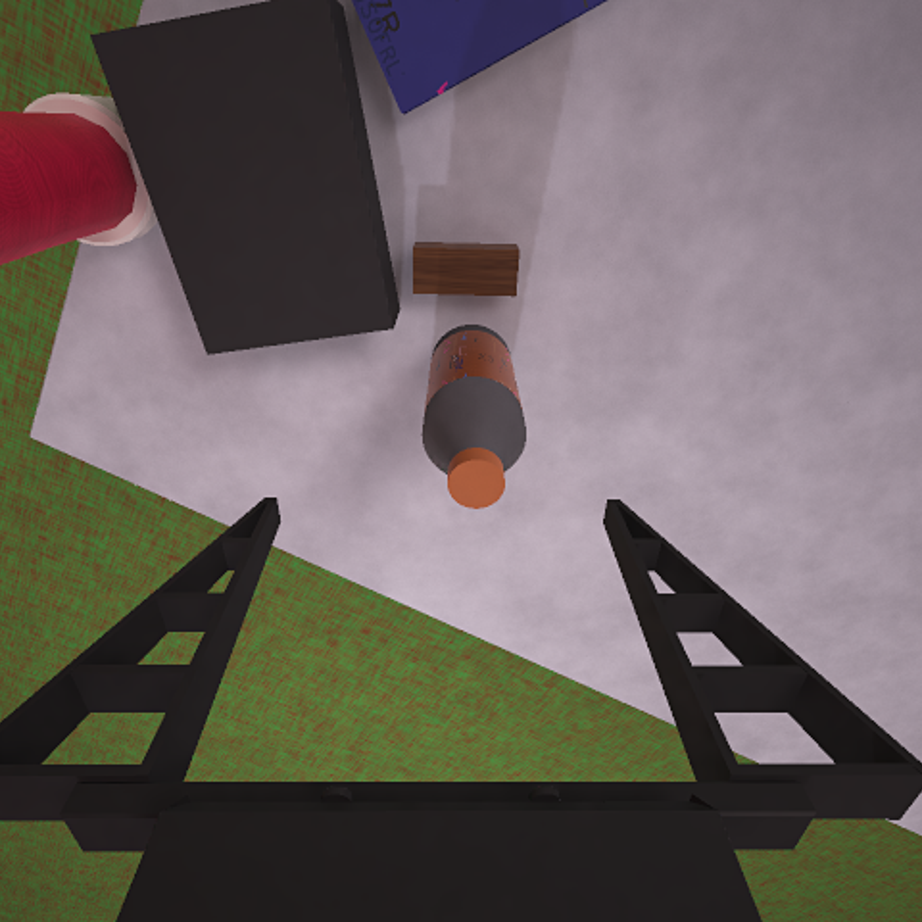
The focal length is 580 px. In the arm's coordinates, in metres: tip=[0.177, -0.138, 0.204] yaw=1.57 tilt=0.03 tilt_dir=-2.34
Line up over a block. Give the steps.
Block: at (465, 269)
Spot straight below the gripper: (453, 289)
Gap right in the image: about 0.009 m
Gap up in the image: about 0.019 m
Image right, in the arm's axes = (cos(yaw), sin(yaw)) = (cos(1.57), sin(1.57)) = (0.001, 1.000)
Image up, in the arm's axes = (-sin(yaw), cos(yaw)) = (-1.000, 0.001)
Move = gap right * image right + gap up * image up = 0.009 * (0.001, 1.000) + 0.019 * (-1.000, 0.001) = (-0.019, 0.009) m
Target = tip + move = (0.177, -0.138) + (-0.019, 0.009) = (0.158, -0.129) m
Length of the move = sqrt((-0.019)^2 + 0.009^2) = 0.021 m
Lined up before the move (within 0.02 m)? 0.021 >= 0.02, so no
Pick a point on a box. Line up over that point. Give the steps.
Box: at (258, 169)
Spot straight below the gripper: (453, 289)
Gap right in the image: about -0.117 m
Gap up in the image: about 0.081 m
Image right, in the arm's axes = (cos(yaw), sin(yaw)) = (cos(1.57), sin(1.57)) = (0.001, 1.000)
Image up, in the arm's axes = (-sin(yaw), cos(yaw)) = (-1.000, 0.001)
Move = gap right * image right + gap up * image up = -0.117 * (0.001, 1.000) + 0.081 * (-1.000, 0.001) = (-0.081, -0.117) m
Target = tip + move = (0.177, -0.138) + (-0.081, -0.117) = (0.096, -0.255) m
Length of the move = sqrt((-0.081)^2 + (-0.117)^2) = 0.142 m
Lined up before the move (within 0.02 m)? 0.142 >= 0.02, so no
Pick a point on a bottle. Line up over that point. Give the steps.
Bottle: at (473, 413)
Spot straight below the gripper: (453, 289)
Gap right in the image: about 0.013 m
Gap up in the image: about -0.035 m
Image right, in the arm's axes = (cos(yaw), sin(yaw)) = (cos(1.57), sin(1.57)) = (0.001, 1.000)
Image up, in the arm's axes = (-sin(yaw), cos(yaw)) = (-1.000, 0.001)
Move = gap right * image right + gap up * image up = 0.013 * (0.001, 1.000) + (-0.035) * (-1.000, 0.001) = (0.035, 0.013) m
Target = tip + move = (0.177, -0.138) + (0.035, 0.013) = (0.212, -0.125) m
Length of the move = sqrt(0.035^2 + 0.013^2) = 0.037 m
Lined up before the move (within 0.02 m)? 0.037 >= 0.02, so no
